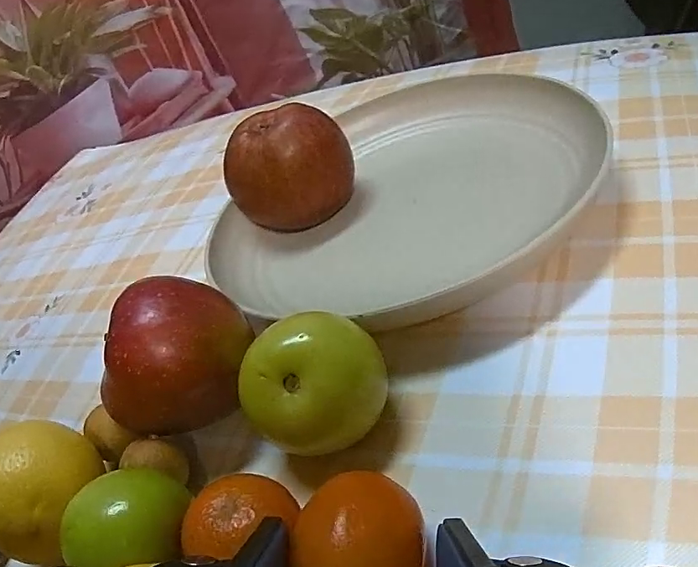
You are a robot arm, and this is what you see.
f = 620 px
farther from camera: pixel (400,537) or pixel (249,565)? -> pixel (400,537)
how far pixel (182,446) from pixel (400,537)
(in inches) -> 5.4
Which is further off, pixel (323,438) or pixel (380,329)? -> pixel (380,329)
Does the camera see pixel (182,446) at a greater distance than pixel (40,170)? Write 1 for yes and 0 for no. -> 0
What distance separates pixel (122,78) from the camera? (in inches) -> 29.2
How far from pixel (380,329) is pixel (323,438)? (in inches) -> 2.1
